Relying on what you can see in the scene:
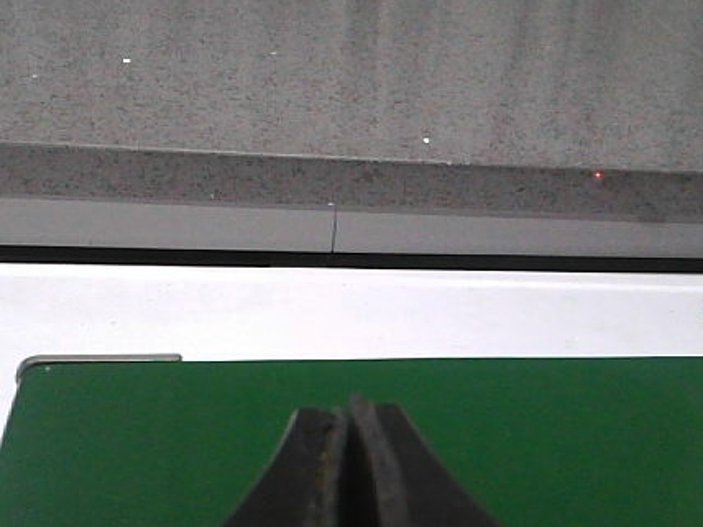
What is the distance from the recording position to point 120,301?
1.841 feet

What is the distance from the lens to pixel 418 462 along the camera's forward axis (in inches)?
3.76

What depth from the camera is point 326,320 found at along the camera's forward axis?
1.851 feet

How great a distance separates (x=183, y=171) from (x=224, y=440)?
0.24 metres

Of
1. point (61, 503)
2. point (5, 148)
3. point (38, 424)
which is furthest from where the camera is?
point (5, 148)

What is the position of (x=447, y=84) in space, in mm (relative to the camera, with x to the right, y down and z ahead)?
(82, -153, 690)

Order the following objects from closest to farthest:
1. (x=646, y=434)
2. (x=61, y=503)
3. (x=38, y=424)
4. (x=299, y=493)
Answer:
1. (x=299, y=493)
2. (x=61, y=503)
3. (x=38, y=424)
4. (x=646, y=434)

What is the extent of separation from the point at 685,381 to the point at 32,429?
33.6 centimetres

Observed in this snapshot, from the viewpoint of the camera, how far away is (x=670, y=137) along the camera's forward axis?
0.64 meters

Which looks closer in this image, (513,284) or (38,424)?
(38,424)

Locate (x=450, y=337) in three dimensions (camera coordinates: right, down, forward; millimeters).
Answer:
(69, 52, 562)

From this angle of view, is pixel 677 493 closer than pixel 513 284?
Yes

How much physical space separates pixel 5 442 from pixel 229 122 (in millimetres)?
299

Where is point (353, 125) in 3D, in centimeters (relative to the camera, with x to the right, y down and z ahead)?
(0.2, -10.3, 60.5)

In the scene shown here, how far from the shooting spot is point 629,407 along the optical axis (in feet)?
1.38

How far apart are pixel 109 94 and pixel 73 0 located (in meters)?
0.22

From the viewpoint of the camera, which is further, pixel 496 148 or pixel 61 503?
pixel 496 148

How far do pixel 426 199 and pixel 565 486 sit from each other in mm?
266

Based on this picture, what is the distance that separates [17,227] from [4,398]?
0.500 ft

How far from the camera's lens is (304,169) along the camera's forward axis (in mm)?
564

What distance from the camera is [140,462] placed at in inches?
14.23

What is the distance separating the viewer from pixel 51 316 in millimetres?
541

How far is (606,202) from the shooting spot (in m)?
0.60
